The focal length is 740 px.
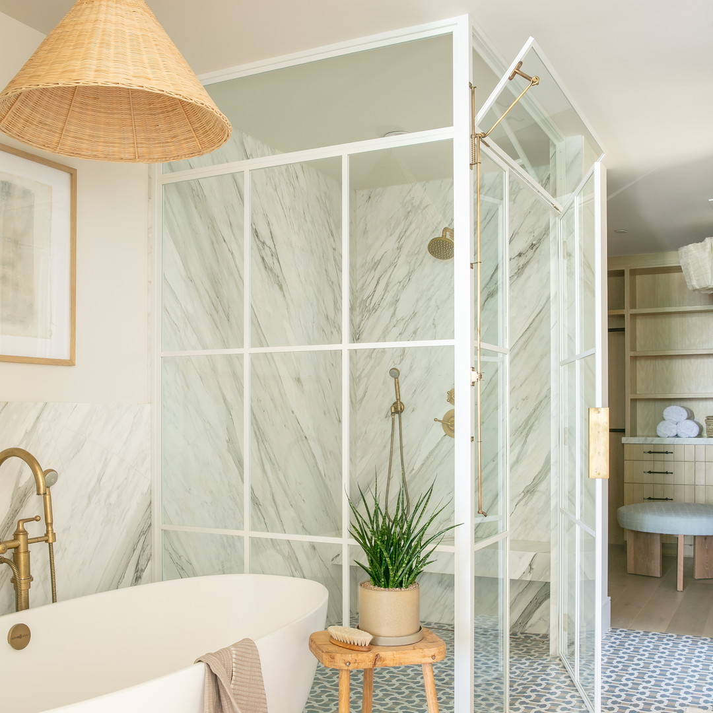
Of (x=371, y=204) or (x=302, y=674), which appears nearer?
(x=302, y=674)

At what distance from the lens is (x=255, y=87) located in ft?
9.89

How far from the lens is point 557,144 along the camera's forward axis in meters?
3.18

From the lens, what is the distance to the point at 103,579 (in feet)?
9.31

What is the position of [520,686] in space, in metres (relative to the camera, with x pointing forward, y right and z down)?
(3.20, 0.71, 1.43)

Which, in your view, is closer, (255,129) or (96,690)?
(96,690)

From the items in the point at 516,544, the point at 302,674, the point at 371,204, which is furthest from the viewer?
the point at 516,544

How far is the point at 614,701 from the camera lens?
310 cm

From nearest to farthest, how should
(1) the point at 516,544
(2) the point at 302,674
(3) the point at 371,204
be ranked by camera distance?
(2) the point at 302,674
(3) the point at 371,204
(1) the point at 516,544

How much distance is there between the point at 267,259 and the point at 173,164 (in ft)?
2.14

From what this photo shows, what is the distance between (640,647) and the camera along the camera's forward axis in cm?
382

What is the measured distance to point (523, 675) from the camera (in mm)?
3334

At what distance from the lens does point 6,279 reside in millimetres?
2504

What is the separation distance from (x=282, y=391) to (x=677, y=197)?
3565 mm

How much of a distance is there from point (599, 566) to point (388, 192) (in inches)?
65.8

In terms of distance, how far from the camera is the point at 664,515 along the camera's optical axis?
5.40 metres

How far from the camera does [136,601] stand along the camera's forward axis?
2.55 meters

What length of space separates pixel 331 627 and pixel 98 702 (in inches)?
30.5

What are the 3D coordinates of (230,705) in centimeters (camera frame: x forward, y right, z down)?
(179, -31, 85)

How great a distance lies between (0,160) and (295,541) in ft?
5.61

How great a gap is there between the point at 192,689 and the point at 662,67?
9.57 feet

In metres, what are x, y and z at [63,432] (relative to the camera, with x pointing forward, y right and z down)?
(2.67, -1.06, 0.27)

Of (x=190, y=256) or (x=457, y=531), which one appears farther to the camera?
(x=190, y=256)
